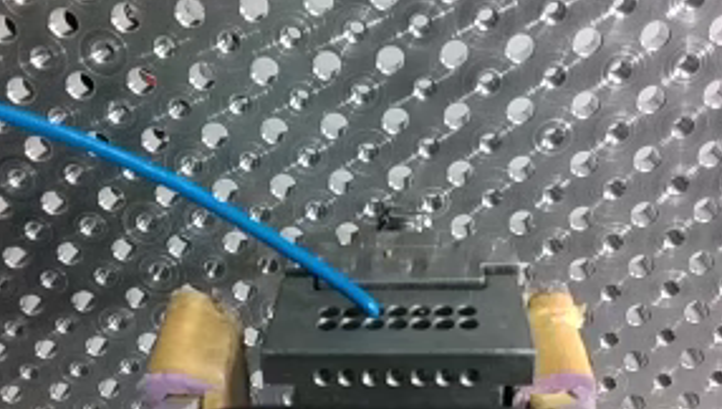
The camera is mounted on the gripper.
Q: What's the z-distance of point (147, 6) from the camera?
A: 9.1 in
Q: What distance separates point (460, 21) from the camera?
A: 9.0 in
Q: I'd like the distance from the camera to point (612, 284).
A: 10.4 in
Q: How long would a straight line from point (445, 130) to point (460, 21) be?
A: 1.4 in
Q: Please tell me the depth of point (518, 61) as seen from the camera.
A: 9.2 in
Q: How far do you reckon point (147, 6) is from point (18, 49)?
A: 1.7 in
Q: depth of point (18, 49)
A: 9.4 in
